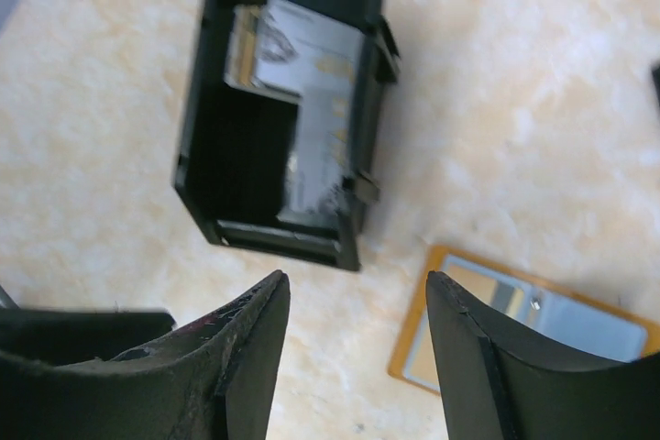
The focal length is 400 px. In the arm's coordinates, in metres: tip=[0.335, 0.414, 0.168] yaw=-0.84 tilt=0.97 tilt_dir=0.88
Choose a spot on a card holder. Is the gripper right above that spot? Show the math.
Card holder: pixel (238, 133)
Spot straight below the gripper: (406, 266)
Offset right in the picture: about -0.120 m
Offset up in the picture: about 0.098 m
Picture right, in the arm's axes = (cos(yaw), sin(yaw)) = (cos(-0.84), sin(-0.84)) = (0.667, -0.745)
Picture up, in the arm's axes = (-sin(yaw), cos(yaw)) = (0.745, 0.667)
Move = offset right * picture right + offset up * picture up = -0.120 * (0.667, -0.745) + 0.098 * (0.745, 0.667) = (-0.007, 0.155) m
New position = tip + move = (0.335, 0.414) + (-0.007, 0.155) = (0.328, 0.569) m
Distance to move = sqrt((-0.007)^2 + 0.155^2) = 0.155 m
Lined up (within 0.02 m)? 0.155 >= 0.02, so no
